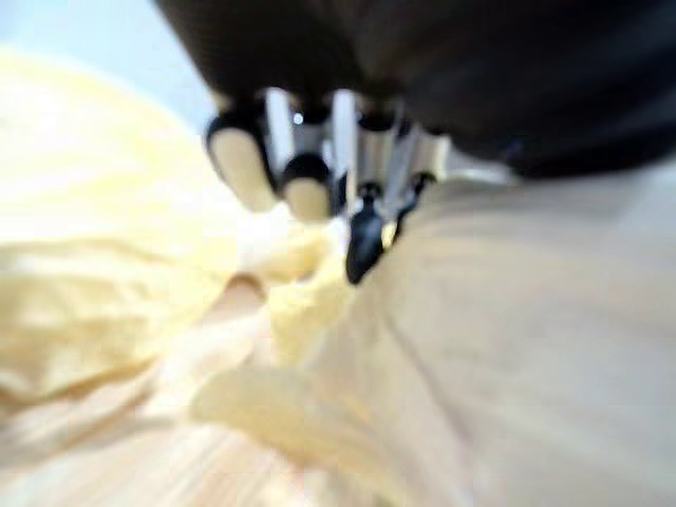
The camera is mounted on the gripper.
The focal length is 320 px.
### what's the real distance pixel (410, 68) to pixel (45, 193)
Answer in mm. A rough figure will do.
171

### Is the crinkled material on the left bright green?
No, the crinkled material on the left is pale yellow.

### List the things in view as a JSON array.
["black and silver gripper-like device", "pale yellow crinkled material", "pale greyish smooth material"]

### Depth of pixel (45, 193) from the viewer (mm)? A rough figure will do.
143

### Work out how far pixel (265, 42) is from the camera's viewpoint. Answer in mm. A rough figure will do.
63

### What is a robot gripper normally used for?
Grasping and holding objects

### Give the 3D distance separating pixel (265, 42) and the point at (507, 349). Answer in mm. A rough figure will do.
81

